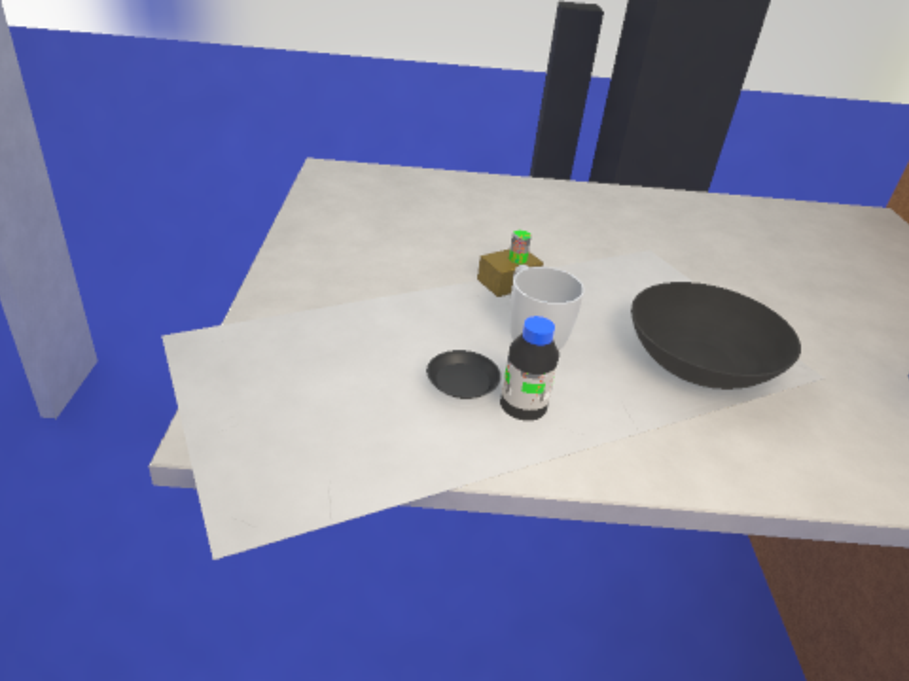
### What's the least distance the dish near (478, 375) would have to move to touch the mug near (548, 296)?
57 mm

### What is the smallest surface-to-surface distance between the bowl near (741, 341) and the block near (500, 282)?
137 mm

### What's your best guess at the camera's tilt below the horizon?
36°

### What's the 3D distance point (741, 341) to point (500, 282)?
298 mm

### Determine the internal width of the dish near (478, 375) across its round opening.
76 mm

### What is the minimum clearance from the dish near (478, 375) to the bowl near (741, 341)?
161 mm

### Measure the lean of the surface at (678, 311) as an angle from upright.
41°

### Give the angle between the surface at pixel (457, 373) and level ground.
1°

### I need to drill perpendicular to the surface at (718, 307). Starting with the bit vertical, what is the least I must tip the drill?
57°

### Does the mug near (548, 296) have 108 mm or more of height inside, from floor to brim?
no

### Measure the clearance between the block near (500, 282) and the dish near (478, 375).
145 mm

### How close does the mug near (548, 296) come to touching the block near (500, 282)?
18 mm

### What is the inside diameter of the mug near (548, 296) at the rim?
77 mm

